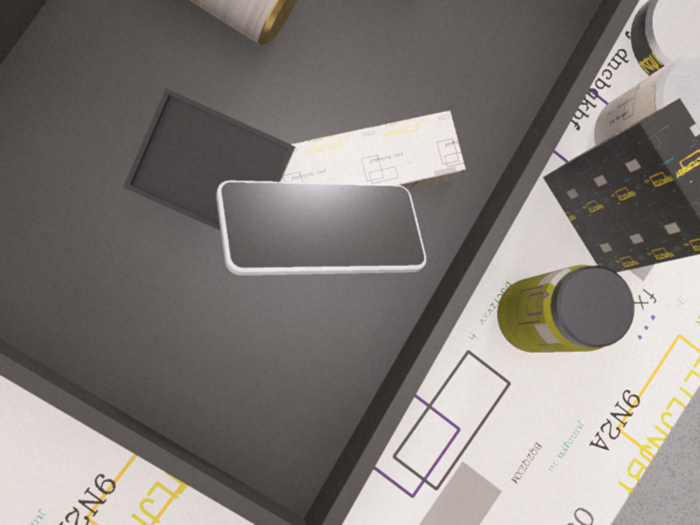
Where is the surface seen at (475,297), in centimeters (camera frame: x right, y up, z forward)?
(10.1, -2.8, 68.7)

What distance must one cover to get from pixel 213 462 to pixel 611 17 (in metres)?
0.46

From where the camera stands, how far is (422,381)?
0.60 m

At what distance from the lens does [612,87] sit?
2.381 feet

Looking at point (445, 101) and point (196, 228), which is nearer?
point (196, 228)

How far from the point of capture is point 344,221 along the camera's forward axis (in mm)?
608

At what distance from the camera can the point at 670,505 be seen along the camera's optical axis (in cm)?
154.0

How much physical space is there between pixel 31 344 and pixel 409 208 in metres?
0.30

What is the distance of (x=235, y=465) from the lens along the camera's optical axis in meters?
0.64

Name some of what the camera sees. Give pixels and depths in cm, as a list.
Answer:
- phone [318,228]: 59.8 cm
- jar [567,311]: 56.5 cm
- box [636,192]: 59.1 cm
- tray [201,157]: 61.2 cm

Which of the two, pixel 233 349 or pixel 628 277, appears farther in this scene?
pixel 628 277

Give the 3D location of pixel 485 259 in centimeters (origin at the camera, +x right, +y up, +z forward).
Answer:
(9.7, 0.2, 61.3)

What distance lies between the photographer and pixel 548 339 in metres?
0.60

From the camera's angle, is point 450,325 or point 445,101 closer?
point 450,325

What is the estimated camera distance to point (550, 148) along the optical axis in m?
0.63

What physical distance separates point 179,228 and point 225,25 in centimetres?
16.7

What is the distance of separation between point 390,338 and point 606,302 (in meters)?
0.17

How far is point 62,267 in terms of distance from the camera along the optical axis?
637 millimetres
